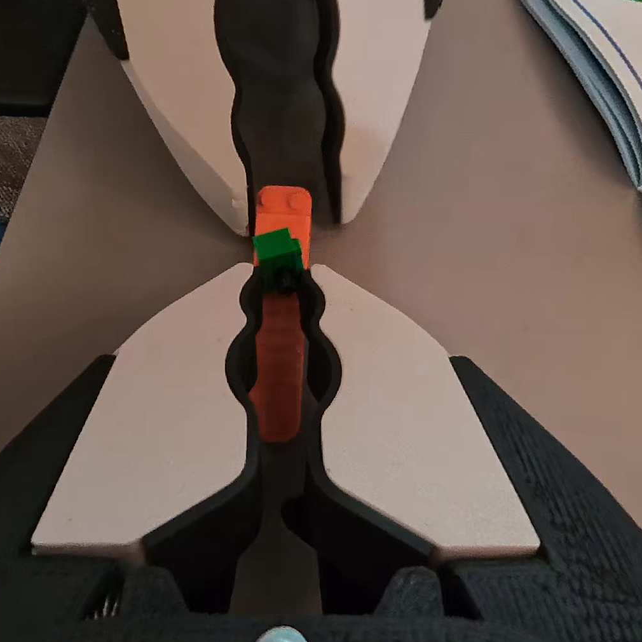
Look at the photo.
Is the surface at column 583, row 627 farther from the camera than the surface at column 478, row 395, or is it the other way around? surface at column 478, row 395
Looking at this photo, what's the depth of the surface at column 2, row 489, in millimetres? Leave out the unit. 68
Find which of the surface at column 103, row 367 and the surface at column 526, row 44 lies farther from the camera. surface at column 526, row 44
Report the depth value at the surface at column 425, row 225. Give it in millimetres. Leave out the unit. 160
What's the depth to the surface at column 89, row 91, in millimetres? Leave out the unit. 159
